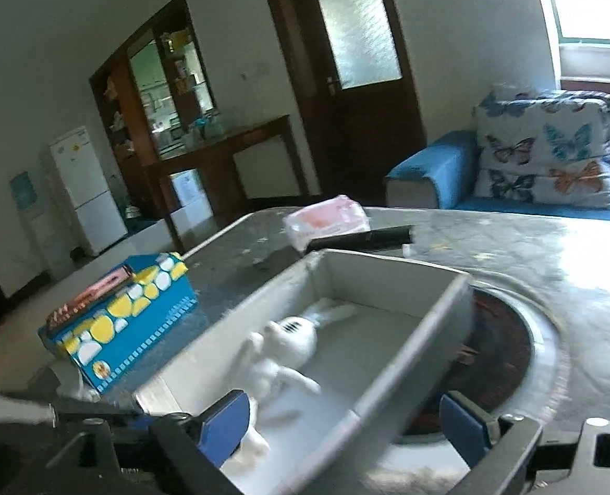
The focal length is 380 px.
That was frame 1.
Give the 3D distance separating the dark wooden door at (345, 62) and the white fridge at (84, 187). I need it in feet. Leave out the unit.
10

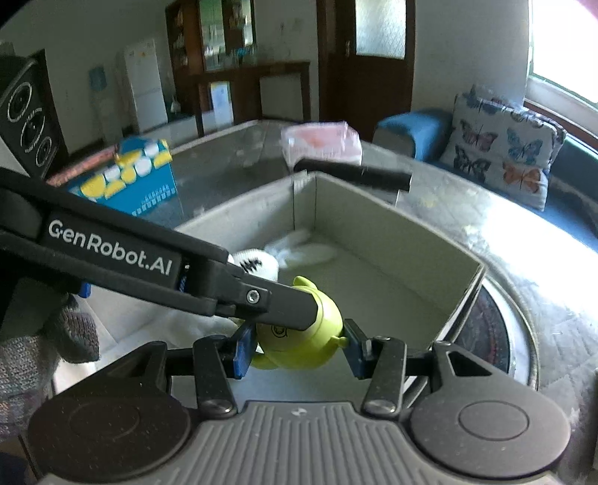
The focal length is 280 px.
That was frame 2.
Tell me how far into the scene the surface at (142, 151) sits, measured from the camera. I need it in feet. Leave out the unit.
1

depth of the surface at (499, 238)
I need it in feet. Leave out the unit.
1

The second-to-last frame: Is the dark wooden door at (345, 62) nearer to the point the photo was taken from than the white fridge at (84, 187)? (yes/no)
yes

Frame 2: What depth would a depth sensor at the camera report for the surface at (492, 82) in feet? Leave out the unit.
4

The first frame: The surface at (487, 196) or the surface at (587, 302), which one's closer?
surface at (587, 302)

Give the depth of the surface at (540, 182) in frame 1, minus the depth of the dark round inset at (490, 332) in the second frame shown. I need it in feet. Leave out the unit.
4

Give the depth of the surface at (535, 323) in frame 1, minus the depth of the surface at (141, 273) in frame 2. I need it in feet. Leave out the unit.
1

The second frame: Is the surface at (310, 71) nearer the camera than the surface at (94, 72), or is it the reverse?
surface at (310, 71)

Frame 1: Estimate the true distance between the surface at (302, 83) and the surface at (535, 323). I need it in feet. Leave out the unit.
8

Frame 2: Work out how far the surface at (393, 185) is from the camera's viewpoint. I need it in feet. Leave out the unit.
1

